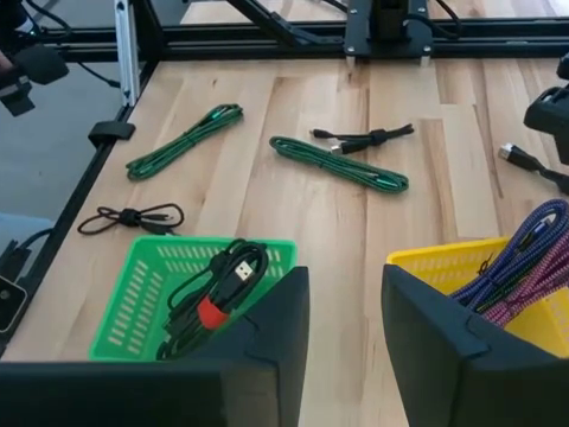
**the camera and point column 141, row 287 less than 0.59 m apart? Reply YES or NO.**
YES

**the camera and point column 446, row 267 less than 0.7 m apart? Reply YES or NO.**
YES

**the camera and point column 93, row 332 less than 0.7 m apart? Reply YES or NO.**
YES

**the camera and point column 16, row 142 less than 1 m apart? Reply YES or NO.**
NO

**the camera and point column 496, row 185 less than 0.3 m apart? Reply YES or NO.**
NO

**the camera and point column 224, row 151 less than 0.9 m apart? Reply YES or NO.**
YES

